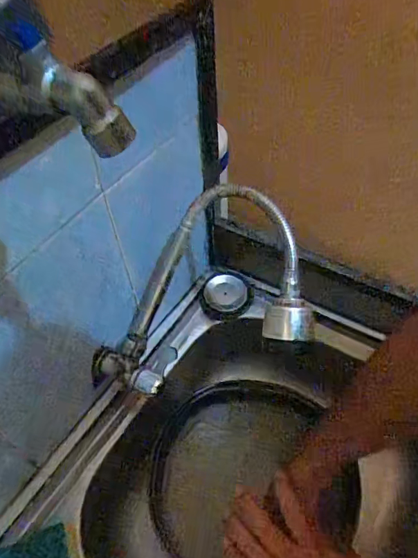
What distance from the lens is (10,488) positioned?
46.2cm

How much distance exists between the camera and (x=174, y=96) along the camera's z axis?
1.493 feet

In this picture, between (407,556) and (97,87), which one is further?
(407,556)

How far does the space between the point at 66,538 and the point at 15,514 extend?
0.062 meters

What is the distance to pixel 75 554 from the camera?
454 millimetres

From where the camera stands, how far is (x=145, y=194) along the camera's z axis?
0.551 meters

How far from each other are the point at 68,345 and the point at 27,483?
16.5 cm

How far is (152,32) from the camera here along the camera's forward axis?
37.3 cm

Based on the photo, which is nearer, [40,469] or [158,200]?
[40,469]

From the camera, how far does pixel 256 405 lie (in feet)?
1.840

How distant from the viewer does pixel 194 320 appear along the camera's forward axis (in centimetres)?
63.0

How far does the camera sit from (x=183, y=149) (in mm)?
523

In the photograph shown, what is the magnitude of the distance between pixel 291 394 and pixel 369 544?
0.576 ft

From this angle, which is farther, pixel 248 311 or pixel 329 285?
pixel 248 311

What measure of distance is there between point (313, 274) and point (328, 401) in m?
0.161

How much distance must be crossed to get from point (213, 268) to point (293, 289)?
0.250 meters

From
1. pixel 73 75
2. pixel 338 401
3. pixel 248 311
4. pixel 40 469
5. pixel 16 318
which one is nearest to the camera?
pixel 73 75

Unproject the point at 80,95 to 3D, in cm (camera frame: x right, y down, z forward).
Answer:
(-4.2, -5.9, 14.1)

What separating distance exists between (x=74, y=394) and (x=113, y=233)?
195 millimetres

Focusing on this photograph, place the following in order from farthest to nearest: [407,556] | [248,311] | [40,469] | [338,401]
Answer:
[248,311] → [338,401] → [40,469] → [407,556]

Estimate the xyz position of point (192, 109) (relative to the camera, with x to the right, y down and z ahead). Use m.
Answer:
(-0.018, -0.187, 0.479)

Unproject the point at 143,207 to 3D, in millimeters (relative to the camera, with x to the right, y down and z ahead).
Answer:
(-84, -92, 562)

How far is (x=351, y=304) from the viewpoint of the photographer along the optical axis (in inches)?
22.29
